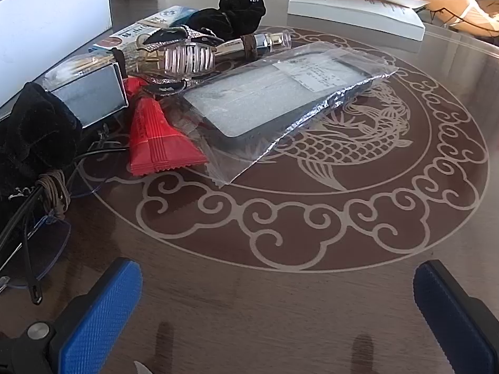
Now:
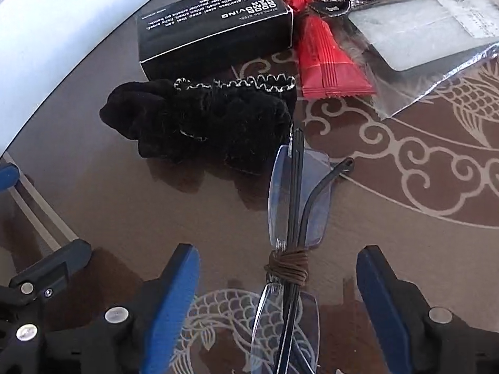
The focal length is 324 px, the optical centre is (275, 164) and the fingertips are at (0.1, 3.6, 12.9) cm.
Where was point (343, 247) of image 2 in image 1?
[198, 325]
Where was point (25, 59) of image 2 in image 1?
out of view
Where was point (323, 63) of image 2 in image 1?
[150, 139]
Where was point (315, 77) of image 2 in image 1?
[143, 154]
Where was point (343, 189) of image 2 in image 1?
[188, 265]
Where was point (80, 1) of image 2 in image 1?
out of view
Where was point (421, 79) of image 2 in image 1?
[261, 142]
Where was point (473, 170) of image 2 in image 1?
[331, 216]
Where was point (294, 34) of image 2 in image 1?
[126, 116]
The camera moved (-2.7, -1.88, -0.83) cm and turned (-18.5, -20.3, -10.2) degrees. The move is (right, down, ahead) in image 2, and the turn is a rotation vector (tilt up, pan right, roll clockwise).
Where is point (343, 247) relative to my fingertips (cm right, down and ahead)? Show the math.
Same point in image 1: (198, 325)
Lens distortion: too large to triangulate
Depth by eye ≈ 15.4 cm
Right of the camera ≈ 3.3 cm
Down from the camera ≈ 4.1 cm
Offset = (right, down, depth) − fingertips = (3.3, 4.1, 15.4) − (0.1, 3.6, 12.9) = (3.2, 0.5, 2.5) cm
Between the fingers? no
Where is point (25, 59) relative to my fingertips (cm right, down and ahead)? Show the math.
Same point in image 1: out of view, so can't triangulate
Depth by eye ≈ 19.1 cm
Right of the camera ≈ -20.0 cm
Down from the camera ≈ -8.4 cm
Offset = (right, down, depth) − fingertips = (-20.0, -8.4, 19.1) − (0.1, 3.6, 12.9) = (-20.1, -12.0, 6.2) cm
Between the fingers? no
